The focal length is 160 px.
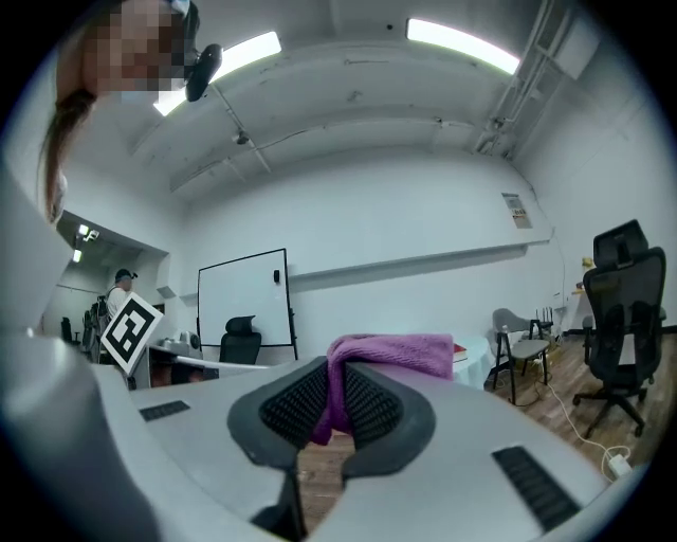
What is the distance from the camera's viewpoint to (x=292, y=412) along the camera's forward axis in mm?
65

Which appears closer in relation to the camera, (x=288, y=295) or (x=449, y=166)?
(x=288, y=295)

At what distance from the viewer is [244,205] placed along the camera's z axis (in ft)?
5.85

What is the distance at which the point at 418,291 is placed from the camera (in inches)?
59.58

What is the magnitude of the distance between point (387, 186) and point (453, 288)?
1331 mm

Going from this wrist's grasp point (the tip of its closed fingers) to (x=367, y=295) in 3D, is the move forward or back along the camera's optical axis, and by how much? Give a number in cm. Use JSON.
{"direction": "forward", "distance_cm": 144.9}

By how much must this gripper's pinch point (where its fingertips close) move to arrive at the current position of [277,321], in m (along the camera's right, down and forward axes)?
(-0.511, 0.342, 1.184)

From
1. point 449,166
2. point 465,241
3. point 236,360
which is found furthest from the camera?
point 449,166

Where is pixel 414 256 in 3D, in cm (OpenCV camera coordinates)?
(73.0, -17.7, 144.9)

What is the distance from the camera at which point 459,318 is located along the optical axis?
4.616 ft

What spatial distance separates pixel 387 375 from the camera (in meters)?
0.08

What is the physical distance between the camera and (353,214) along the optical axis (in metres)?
1.60

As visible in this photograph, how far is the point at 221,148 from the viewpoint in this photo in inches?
53.63

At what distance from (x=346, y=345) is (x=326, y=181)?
200.1 centimetres

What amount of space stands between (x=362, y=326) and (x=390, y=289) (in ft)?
1.52

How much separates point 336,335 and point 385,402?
1536mm

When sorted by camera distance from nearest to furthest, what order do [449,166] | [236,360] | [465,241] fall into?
[236,360] → [465,241] → [449,166]

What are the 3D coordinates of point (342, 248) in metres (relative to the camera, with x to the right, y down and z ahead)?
(0.038, -0.260, 1.534)

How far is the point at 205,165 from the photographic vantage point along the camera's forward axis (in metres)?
1.48

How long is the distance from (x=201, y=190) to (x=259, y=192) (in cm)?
108.0

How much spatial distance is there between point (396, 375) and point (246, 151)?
2413 mm

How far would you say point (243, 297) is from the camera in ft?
4.48

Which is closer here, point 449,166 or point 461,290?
point 461,290

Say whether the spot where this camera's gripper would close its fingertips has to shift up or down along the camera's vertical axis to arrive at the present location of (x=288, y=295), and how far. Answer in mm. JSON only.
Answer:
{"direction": "down", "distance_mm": 127}

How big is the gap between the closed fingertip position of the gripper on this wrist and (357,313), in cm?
147.2

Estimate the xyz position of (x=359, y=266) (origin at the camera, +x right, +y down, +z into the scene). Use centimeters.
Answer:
(19.7, -8.3, 150.2)

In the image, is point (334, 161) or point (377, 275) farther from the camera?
point (334, 161)
